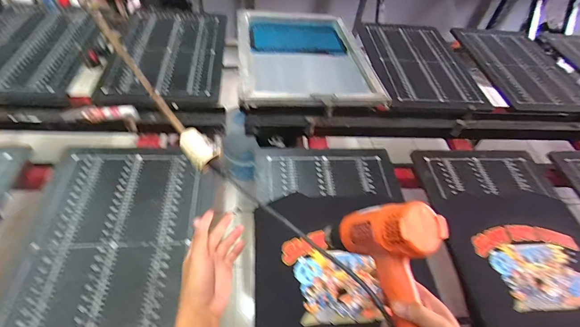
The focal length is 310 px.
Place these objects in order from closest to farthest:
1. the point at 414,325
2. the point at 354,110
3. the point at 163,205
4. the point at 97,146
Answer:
the point at 414,325 → the point at 163,205 → the point at 97,146 → the point at 354,110

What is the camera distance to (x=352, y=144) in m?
1.06

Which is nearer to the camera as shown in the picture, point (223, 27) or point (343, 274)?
point (343, 274)

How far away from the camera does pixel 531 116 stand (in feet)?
3.75

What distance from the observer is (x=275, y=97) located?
3.156 feet

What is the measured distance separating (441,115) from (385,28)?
659 millimetres

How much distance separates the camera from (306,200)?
840mm

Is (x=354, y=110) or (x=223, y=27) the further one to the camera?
(x=223, y=27)

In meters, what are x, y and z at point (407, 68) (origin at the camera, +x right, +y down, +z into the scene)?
(0.480, -0.389, 1.278)

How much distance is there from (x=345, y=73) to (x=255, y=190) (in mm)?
700

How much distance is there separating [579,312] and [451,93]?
796 mm

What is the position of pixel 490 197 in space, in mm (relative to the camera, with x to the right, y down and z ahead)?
(576, 98, 902)

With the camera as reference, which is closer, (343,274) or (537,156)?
(343,274)

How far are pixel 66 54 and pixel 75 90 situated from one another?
23.7 cm

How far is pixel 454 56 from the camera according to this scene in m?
1.42

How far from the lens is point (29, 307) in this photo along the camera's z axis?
607mm

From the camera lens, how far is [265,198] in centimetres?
81.1

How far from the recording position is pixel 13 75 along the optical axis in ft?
3.47

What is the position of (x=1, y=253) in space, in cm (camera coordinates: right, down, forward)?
(-61.0, 19.0, 66.2)

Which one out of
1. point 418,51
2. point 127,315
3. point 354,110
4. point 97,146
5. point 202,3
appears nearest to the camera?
point 127,315

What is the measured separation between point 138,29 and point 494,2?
2283mm

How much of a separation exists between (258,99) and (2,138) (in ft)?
2.32

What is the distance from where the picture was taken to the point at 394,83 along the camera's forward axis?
1228 millimetres
